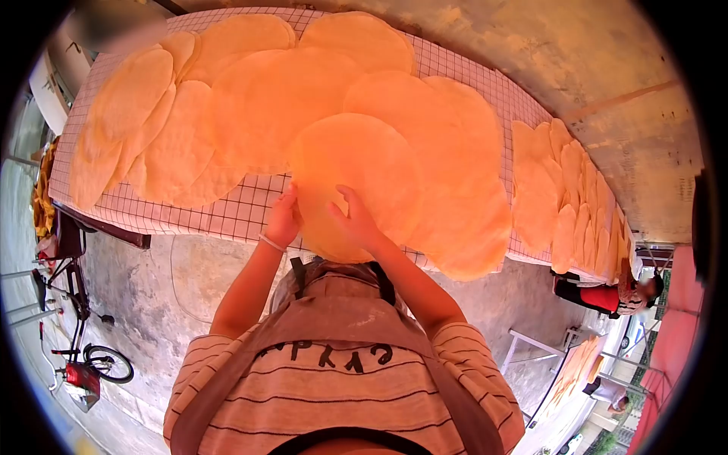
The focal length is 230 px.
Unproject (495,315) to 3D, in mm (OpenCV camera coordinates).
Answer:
(1243, 759, 1699)

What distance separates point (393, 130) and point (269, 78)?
36.9 cm

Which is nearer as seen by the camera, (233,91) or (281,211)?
(281,211)

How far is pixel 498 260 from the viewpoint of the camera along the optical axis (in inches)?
26.74

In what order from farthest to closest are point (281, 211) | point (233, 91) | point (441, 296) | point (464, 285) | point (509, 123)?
point (464, 285)
point (509, 123)
point (233, 91)
point (281, 211)
point (441, 296)

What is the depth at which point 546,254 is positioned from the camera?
0.808m

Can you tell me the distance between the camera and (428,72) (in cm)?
63.1

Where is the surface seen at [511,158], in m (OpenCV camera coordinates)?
(0.581, -0.265, 0.697)

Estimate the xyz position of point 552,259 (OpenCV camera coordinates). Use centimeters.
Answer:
(94.6, 14.4, 81.9)

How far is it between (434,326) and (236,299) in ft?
1.181

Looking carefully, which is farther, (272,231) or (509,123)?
(509,123)

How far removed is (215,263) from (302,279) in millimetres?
1000

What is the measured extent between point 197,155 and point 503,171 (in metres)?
0.946

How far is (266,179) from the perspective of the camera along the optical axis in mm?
534

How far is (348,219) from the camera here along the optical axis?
0.410 m

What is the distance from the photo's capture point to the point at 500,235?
26.40 inches

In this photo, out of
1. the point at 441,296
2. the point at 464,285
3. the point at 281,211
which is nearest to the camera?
the point at 441,296

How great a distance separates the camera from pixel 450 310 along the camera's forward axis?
381 mm

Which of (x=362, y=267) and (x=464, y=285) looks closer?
(x=362, y=267)

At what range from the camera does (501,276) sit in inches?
63.96

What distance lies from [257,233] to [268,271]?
6.43 inches

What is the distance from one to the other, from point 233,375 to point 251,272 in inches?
8.36

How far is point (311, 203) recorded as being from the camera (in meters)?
0.551
